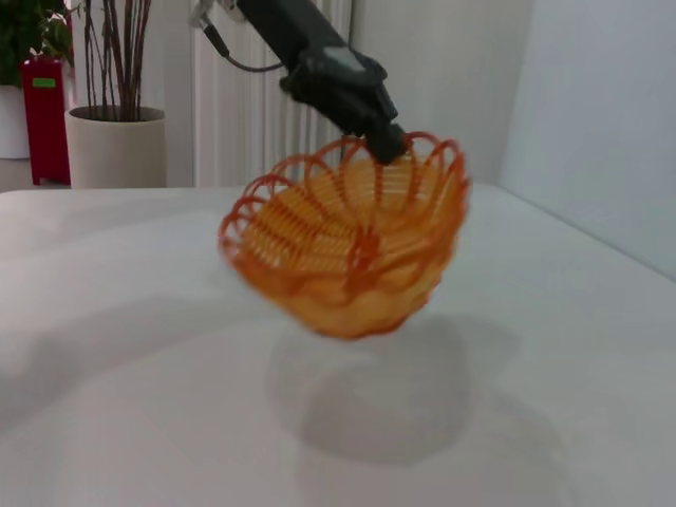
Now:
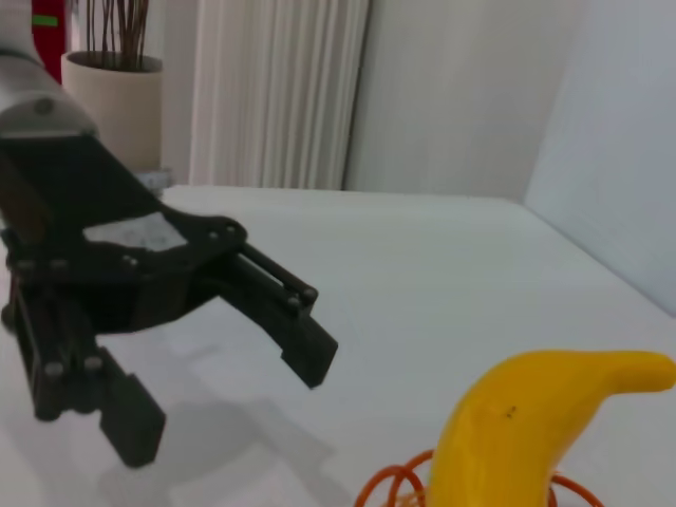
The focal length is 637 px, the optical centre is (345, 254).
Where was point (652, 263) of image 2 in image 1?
[603, 215]
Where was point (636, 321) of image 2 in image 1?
[592, 257]
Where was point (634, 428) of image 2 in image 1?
[588, 318]
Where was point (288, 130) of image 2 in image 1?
[285, 157]
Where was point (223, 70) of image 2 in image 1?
[222, 108]
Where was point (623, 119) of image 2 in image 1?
[570, 103]
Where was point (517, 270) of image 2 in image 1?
[494, 230]
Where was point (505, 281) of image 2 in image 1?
[485, 237]
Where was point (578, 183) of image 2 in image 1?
[540, 161]
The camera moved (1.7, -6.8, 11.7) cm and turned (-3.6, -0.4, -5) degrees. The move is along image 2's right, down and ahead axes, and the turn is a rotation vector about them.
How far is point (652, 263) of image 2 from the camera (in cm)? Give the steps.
In image 1: (603, 215)
Lens distortion: small
With the camera's turn undone = (603, 215) rotated by (3.6, 0.4, 5) degrees = (614, 198)
Shift in y = 198 - 263 = -65 px
Pixels from centre = 198 - 254 = -56 px
Depth = (focal length * move down - pixels from centre * move ahead) / shift = (637 * (-6.8) - (-56) * 11.7) / (-65) = (-4331.6 - (-655.2)) / (-65) = -3676.4 / (-65) = 56.6 cm
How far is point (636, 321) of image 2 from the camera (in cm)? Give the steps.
In image 1: (592, 257)
Lens distortion: small
With the camera's turn undone = (592, 257) rotated by (3.6, 0.4, 5) degrees = (598, 239)
Shift in y = 239 - 321 = -82 px
Pixels from centre = 239 - 254 = -15 px
Depth = (focal length * move down - pixels from centre * move ahead) / shift = (637 * (-6.8) - (-15) * 11.7) / (-82) = (-4331.6 - (-175.5)) / (-82) = -4156.1 / (-82) = 50.7 cm
